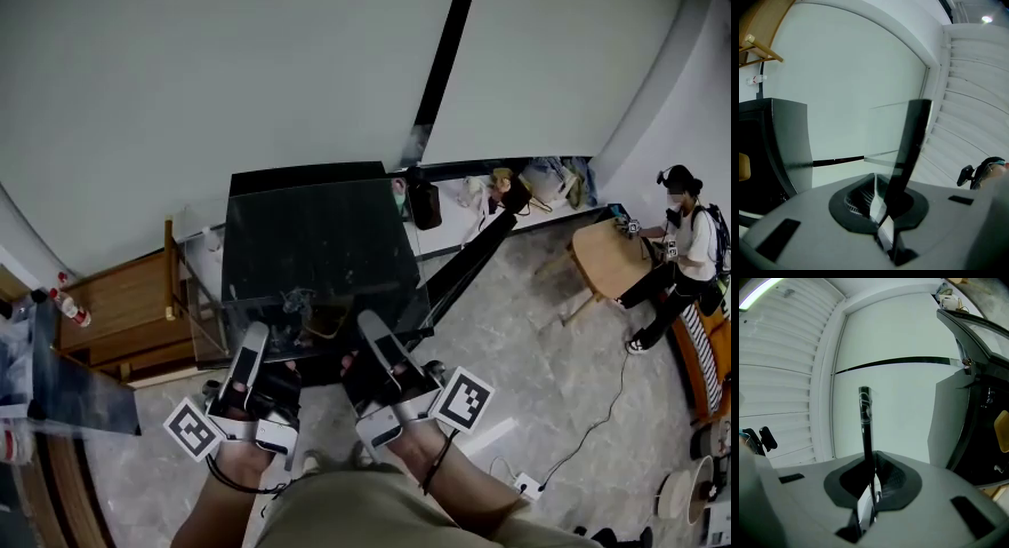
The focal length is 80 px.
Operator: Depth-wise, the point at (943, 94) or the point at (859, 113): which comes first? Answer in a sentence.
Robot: Pretty sure it's the point at (859, 113).
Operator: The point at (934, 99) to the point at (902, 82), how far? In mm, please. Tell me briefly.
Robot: Straight line: 732 millimetres.
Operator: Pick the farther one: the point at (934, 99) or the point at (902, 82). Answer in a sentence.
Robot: The point at (934, 99) is farther.
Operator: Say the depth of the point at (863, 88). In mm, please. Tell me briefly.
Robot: Somewhere near 758 millimetres.
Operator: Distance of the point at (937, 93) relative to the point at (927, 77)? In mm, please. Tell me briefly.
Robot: Straight line: 347 millimetres.
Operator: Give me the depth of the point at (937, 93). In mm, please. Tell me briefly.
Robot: Approximately 1107 millimetres.
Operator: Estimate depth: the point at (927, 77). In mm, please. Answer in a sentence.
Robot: Its depth is about 1099 millimetres.
